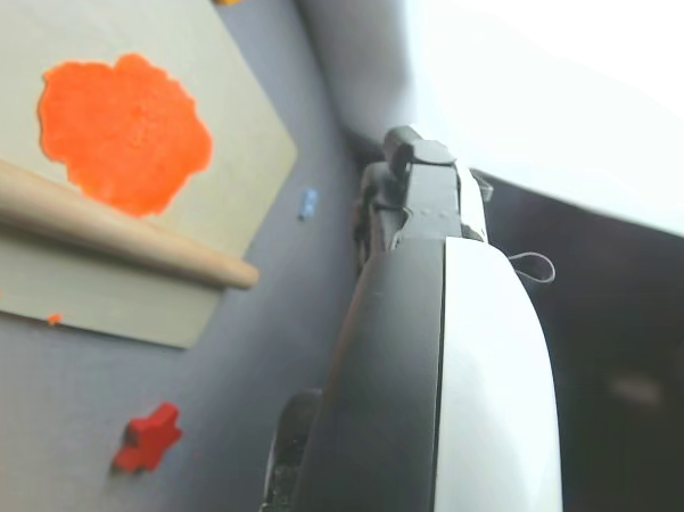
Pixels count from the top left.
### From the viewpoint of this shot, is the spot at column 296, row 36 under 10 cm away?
Nope

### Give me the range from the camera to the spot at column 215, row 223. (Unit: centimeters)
33 cm

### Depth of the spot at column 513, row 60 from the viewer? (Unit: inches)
12 in

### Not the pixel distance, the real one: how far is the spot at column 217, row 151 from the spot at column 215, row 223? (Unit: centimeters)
6 cm

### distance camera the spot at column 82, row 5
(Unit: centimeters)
20 cm

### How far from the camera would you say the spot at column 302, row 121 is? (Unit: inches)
16 in

